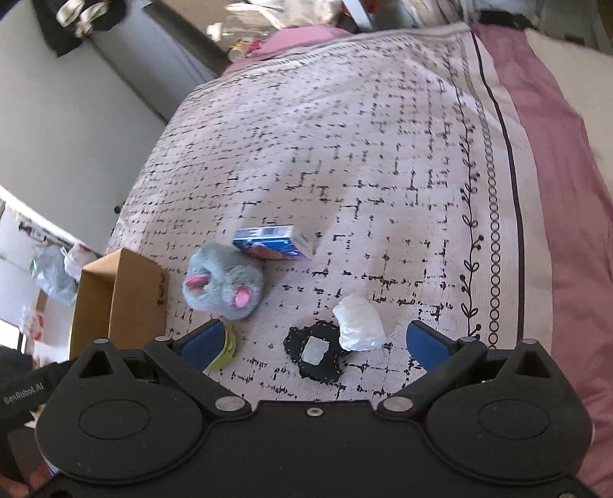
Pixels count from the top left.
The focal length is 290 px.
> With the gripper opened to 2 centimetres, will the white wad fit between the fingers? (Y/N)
N.
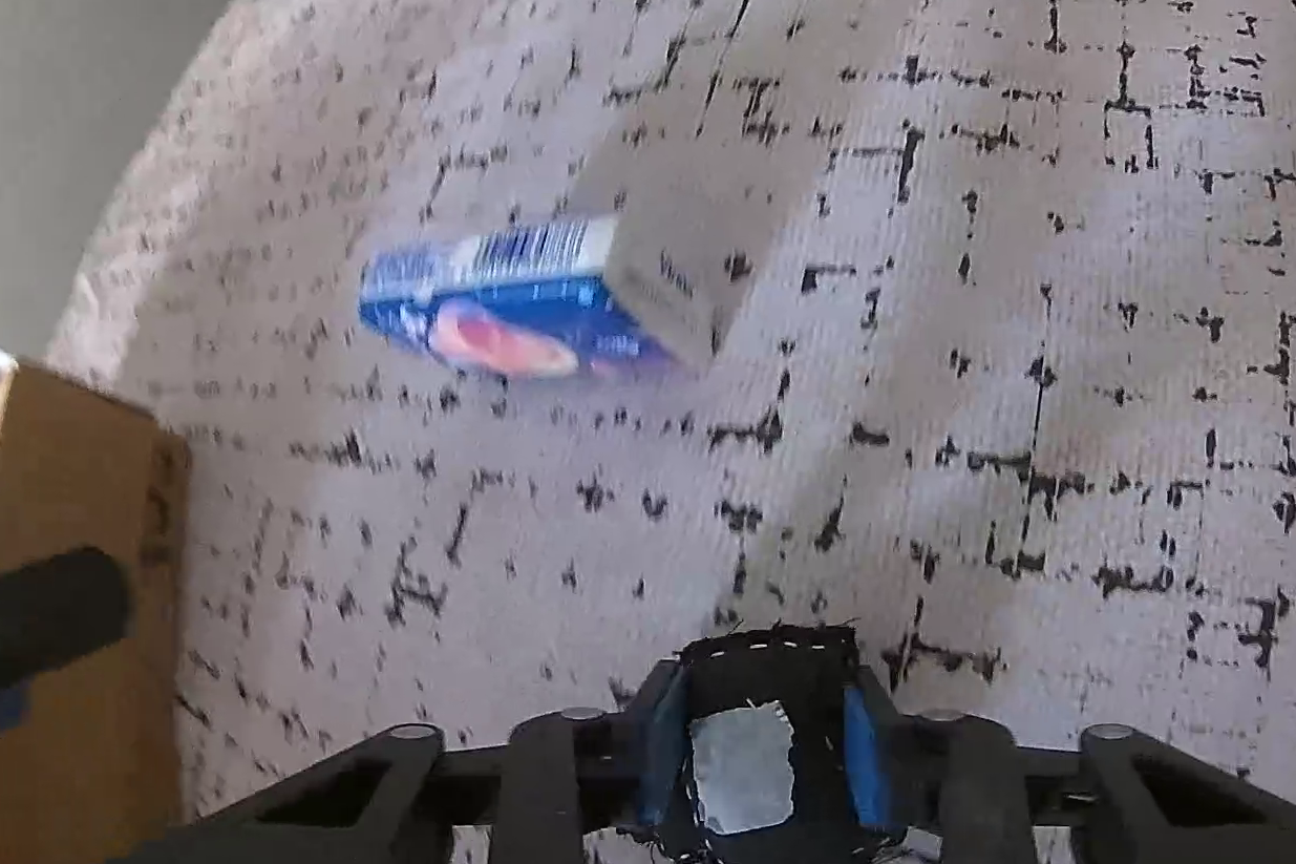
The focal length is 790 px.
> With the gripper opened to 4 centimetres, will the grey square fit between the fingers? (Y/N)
Y.
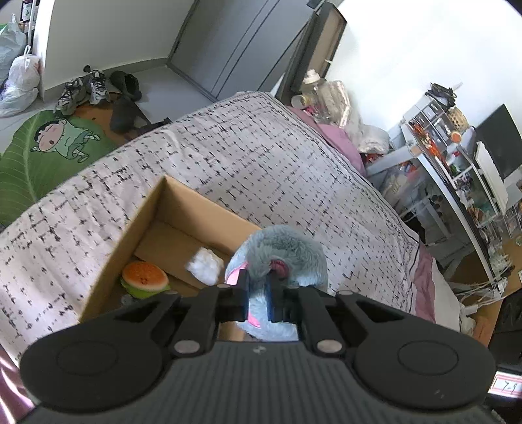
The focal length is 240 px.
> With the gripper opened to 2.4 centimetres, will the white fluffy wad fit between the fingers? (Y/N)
N.
